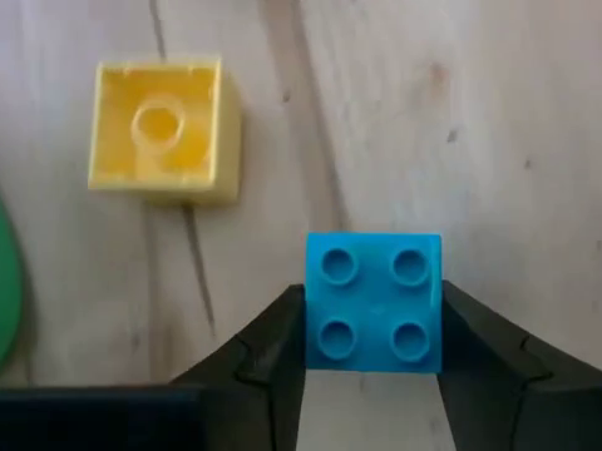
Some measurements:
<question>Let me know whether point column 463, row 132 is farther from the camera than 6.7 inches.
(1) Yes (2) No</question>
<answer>(2)</answer>
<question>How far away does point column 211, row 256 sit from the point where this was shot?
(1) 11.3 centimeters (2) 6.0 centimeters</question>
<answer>(1)</answer>
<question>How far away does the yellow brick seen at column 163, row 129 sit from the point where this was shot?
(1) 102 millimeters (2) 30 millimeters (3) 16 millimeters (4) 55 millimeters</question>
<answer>(1)</answer>
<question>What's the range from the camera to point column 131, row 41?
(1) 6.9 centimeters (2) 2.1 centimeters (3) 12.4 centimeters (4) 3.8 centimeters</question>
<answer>(3)</answer>
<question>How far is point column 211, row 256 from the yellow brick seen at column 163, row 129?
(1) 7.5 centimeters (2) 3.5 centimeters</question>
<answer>(2)</answer>
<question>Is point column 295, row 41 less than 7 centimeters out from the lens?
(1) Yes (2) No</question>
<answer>(2)</answer>
